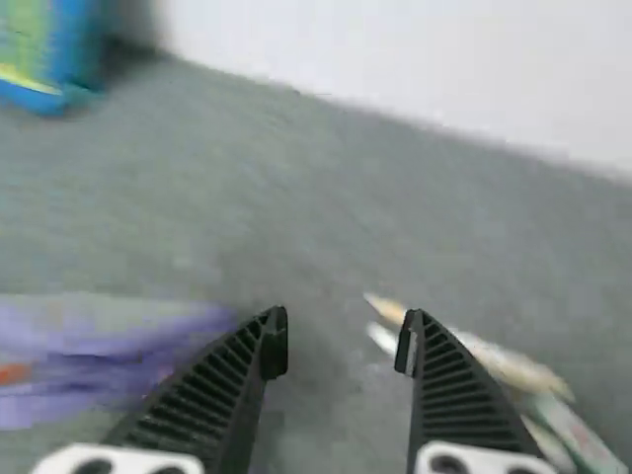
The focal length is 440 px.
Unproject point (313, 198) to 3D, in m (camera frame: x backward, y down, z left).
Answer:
(-0.410, -0.036, 0.011)

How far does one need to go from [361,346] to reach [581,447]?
146 millimetres

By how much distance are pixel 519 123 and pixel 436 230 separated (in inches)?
5.80

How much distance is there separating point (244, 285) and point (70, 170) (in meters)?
0.23

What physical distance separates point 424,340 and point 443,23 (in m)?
0.37

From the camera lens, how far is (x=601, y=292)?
0.34 m

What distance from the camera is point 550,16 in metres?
0.35

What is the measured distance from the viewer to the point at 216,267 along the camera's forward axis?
36.7cm

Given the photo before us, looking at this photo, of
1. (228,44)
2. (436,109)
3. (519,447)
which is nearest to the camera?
(519,447)

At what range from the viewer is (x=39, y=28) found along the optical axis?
0.47 metres

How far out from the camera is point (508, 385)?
0.30 meters

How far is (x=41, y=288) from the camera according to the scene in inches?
14.11

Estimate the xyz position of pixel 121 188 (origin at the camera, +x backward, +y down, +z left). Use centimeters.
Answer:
(-42.5, -4.7, 19.4)

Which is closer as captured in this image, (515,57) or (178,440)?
(178,440)

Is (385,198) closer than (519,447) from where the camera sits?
No

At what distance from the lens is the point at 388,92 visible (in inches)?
18.80

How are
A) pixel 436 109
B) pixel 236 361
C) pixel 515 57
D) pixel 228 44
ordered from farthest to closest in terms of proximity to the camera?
pixel 228 44
pixel 436 109
pixel 515 57
pixel 236 361

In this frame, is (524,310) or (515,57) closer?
(524,310)

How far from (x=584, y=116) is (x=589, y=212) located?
0.285 feet

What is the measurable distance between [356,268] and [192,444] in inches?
11.37

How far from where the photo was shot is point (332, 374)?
31.0 cm

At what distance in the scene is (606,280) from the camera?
1.144 feet

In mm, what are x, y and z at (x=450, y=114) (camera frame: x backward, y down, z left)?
(-461, -128, -129)
